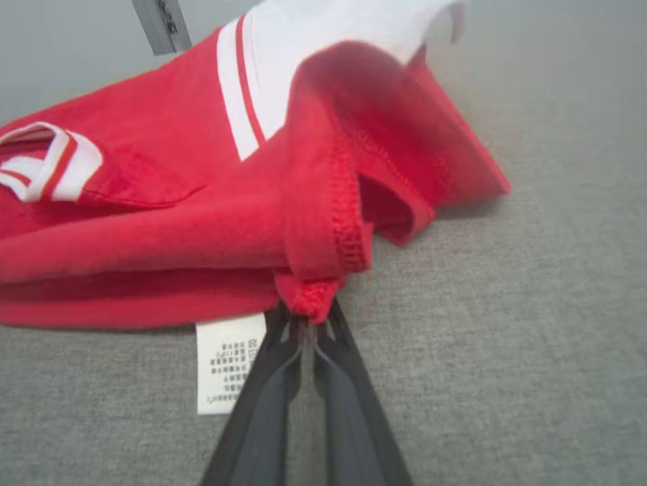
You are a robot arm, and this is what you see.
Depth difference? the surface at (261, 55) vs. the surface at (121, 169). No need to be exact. Roughly 27mm
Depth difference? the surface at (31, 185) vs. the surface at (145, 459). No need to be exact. Roughly 23mm
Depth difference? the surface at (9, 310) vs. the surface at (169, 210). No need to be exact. Roughly 21mm
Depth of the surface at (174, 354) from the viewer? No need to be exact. Roughly 109mm
